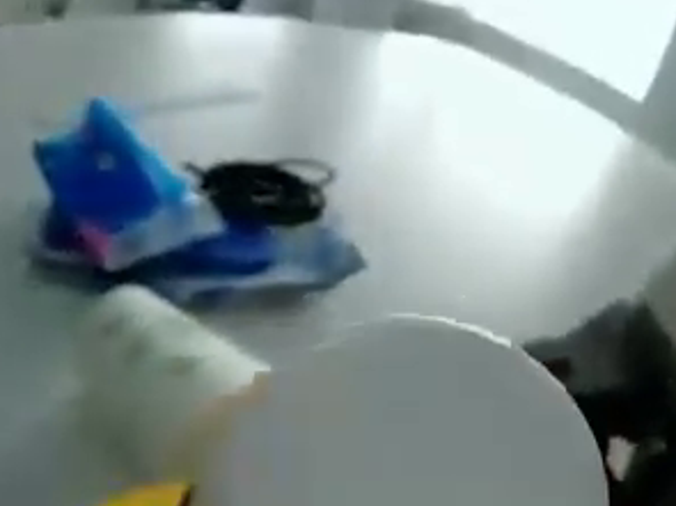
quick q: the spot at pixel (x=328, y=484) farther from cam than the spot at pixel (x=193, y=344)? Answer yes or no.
no

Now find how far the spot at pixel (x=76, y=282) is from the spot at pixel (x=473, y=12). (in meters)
About 2.602 meters apart.

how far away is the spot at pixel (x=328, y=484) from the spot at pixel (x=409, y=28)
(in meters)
approx 2.881 meters

